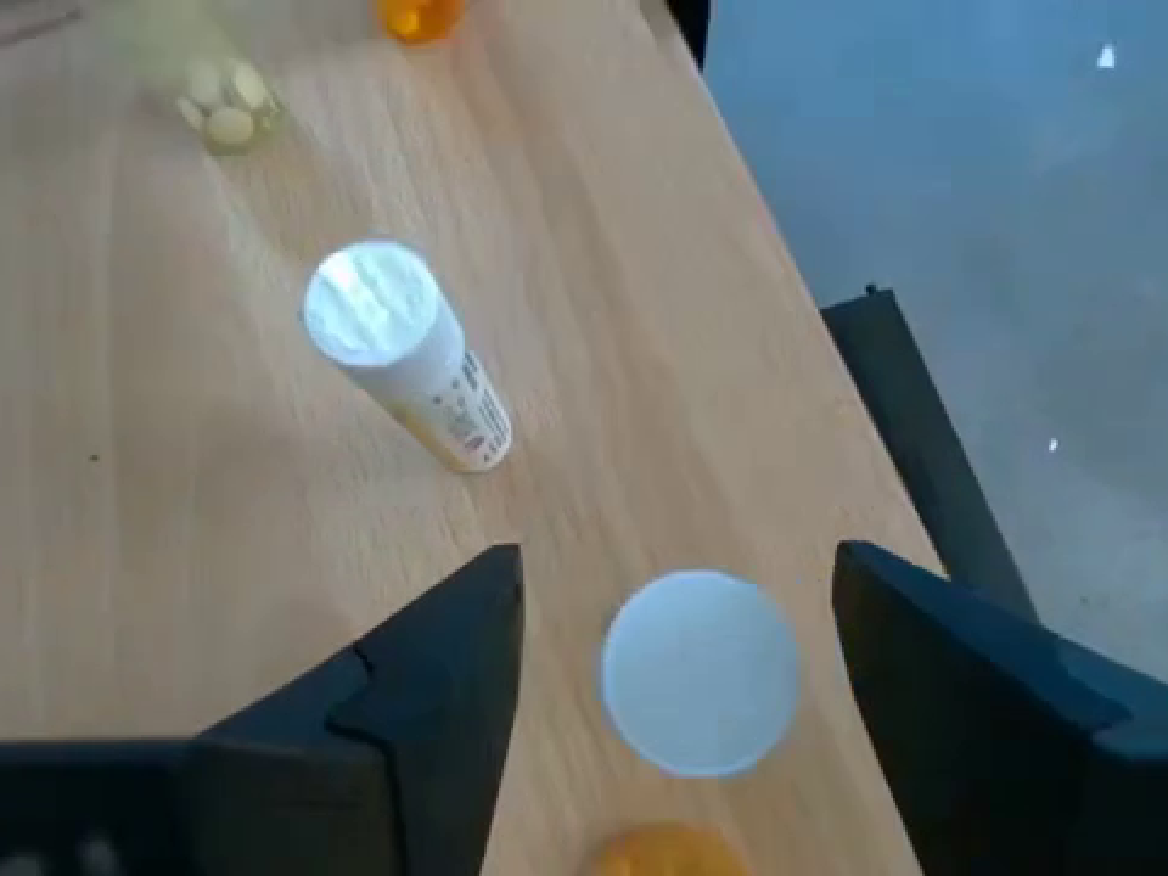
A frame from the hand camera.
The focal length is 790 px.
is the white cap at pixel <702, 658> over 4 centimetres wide no
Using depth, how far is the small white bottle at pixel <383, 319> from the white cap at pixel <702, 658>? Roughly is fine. Just about 6 centimetres.
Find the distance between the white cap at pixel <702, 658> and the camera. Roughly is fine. Estimated at 10 centimetres.
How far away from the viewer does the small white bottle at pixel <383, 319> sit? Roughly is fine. I'd estimate 11 centimetres.
